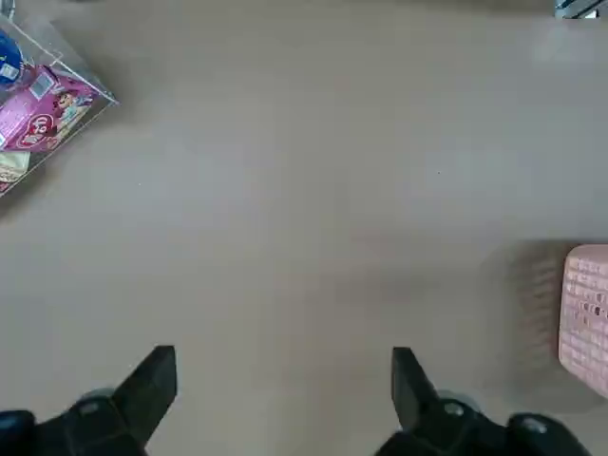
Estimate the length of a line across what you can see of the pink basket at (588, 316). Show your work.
Physical size ≈ 23.0 cm
Edge pixels: (582, 244), (582, 381)
Size in pixels = 381 - 244 = 137 px
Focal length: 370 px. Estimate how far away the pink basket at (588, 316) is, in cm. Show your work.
Distance = focal length * physical size / size in pixels = 370 * 23.0 / 137 = 62.1 cm
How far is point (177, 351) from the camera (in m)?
0.64
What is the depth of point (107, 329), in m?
0.63
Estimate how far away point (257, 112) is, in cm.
60.8
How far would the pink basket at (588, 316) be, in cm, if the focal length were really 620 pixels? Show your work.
Distance = focal length * physical size / size in pixels = 620 * 23.0 / 137 = 104.1 cm
